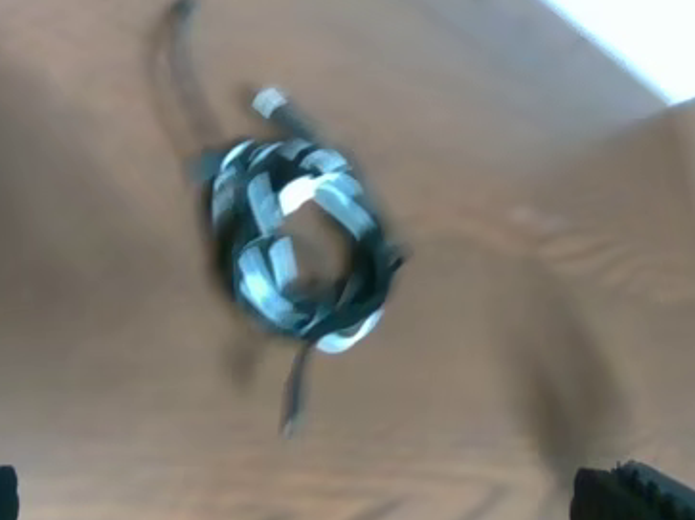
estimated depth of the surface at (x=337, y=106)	0.421 m
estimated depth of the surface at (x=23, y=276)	0.246 m
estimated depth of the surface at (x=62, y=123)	0.276 m
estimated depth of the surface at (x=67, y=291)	0.257 m
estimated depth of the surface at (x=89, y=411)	0.249 m
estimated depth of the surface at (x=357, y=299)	0.358 m
